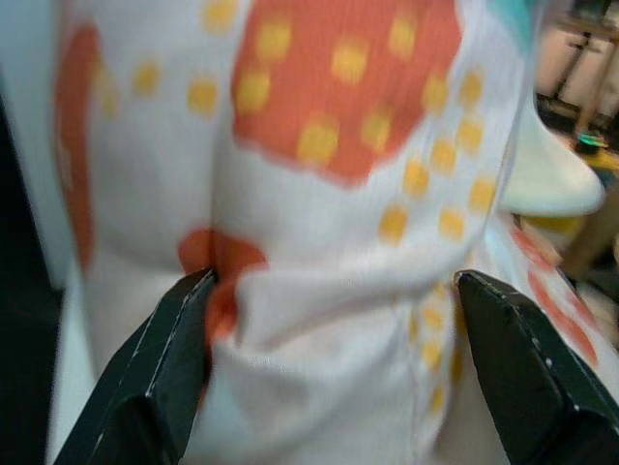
**The surface at [390, 121] to the spotted fabric at pixel [329, 193], how far?**
Close to 0.9in.

**Can you tell how far the spotted fabric at pixel [329, 193] is from the camera?**
Maybe 3.5in.

**Guess how far the surface at [336, 23] is from the lens.**
Roughly 3.3in.

**Where along the depth axis is the surface at [110, 227], counting from the camera?**
The depth is 4.1in.

**Tell me the distance from the camera to the surface at [469, 114].**
It's roughly 4.0in from the lens.

**how far away is the surface at [383, 122] from the camera in this shot**
The camera is 3.5in from the surface at [383, 122].

**distance from camera to the surface at [390, 121]?**
The surface at [390, 121] sits about 3.5in away.

**Please tell me the depth of the surface at [465, 166] as seen from the camera.**
Looks like 4.1in.

